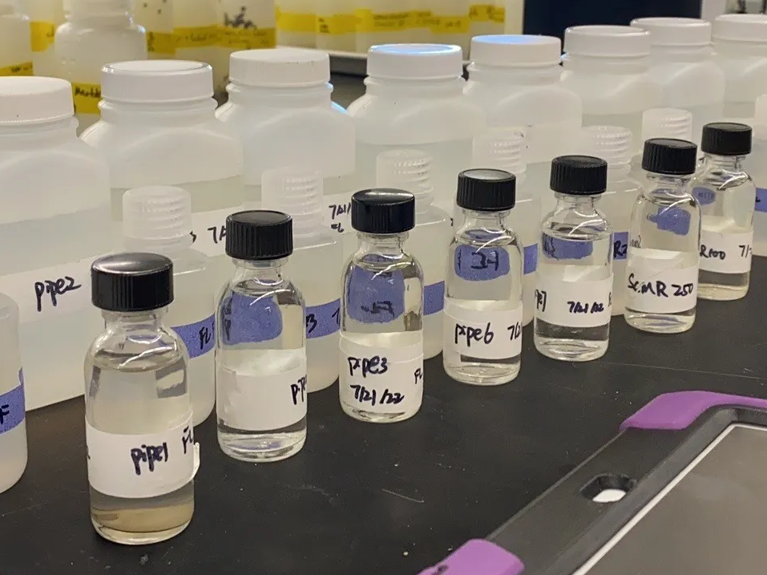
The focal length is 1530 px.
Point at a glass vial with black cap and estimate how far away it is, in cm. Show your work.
Pixel: (139, 406)
Edge pixels: (132, 252), (144, 541)
Size in pixels = sqrt((144 - 132)^2 + (541 - 252)^2) = 289 px
True size: about 9.1 cm
Depth = focal length * true size / size in pixels = 1530 * 9.1 / 289 = 48.2 cm
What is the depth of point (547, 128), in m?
0.693
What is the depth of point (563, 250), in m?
0.639
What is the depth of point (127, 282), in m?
0.466
